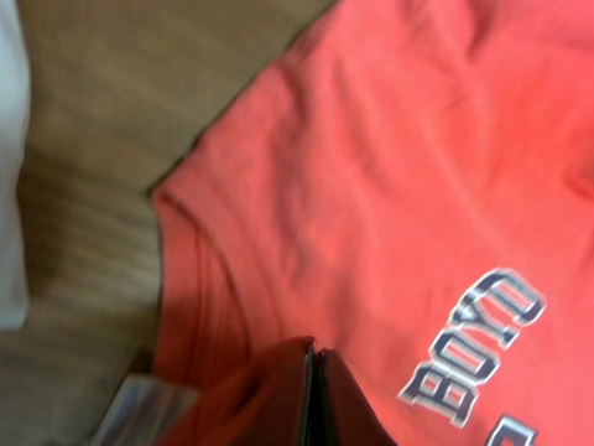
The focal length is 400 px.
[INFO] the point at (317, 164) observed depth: 7.2 inches
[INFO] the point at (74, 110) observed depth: 6.0 inches
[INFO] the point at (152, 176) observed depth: 6.3 inches
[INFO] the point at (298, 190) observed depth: 7.0 inches
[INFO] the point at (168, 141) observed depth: 6.4 inches
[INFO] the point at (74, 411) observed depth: 5.6 inches
